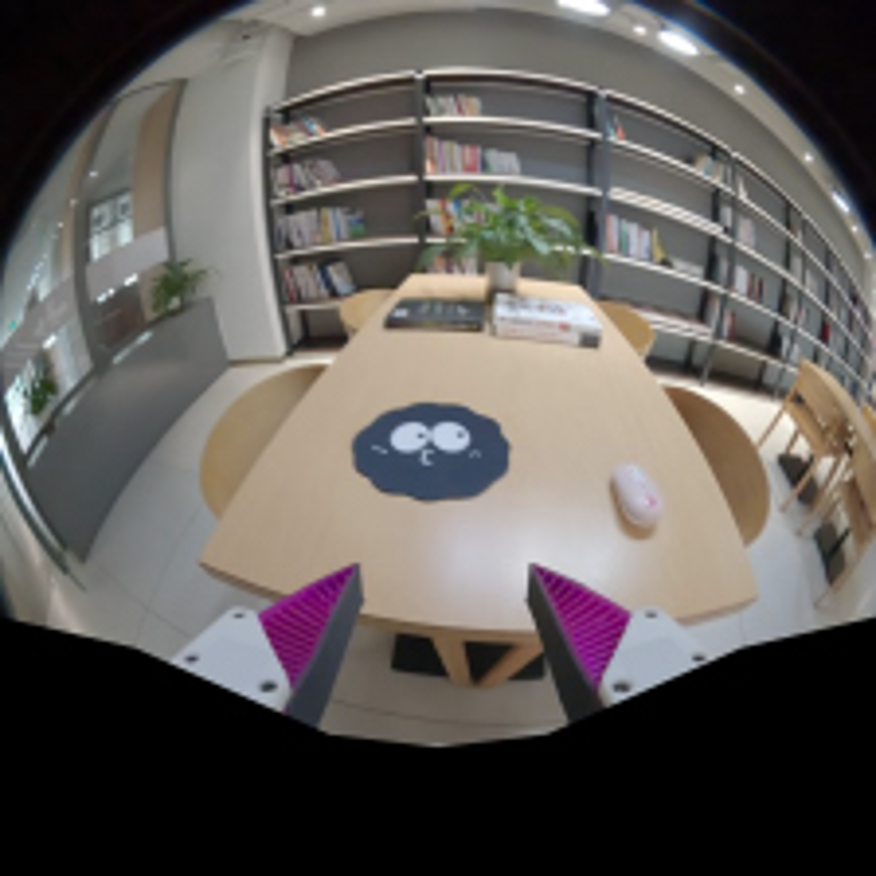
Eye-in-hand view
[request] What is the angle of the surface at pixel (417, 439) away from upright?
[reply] 89°
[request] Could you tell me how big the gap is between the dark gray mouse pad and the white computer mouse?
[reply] 0.138 meters
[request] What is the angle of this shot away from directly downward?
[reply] 50°
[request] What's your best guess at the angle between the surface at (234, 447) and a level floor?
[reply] 57°
